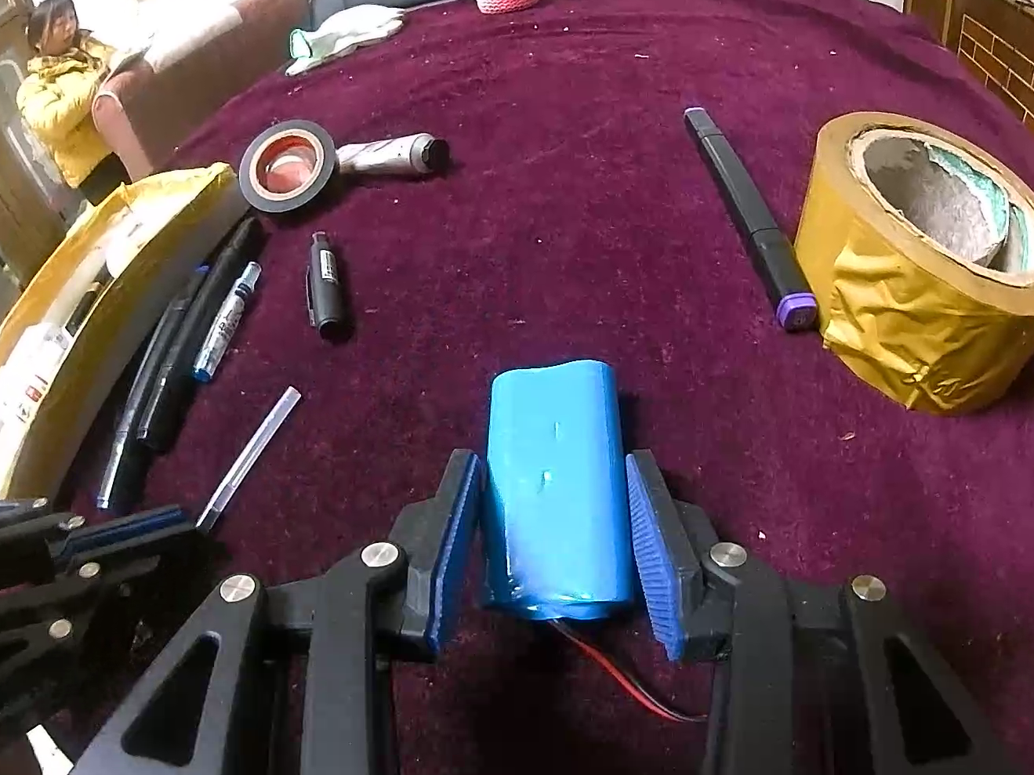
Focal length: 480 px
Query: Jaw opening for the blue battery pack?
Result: About 3.3cm across.
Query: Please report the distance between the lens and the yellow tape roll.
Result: Close to 9.3cm.
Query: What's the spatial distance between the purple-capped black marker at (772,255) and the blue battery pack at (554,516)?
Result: 11.6cm
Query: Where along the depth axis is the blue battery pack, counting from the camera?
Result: It's roughly 10.6cm from the lens.
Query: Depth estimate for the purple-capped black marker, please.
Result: That's 15.4cm.
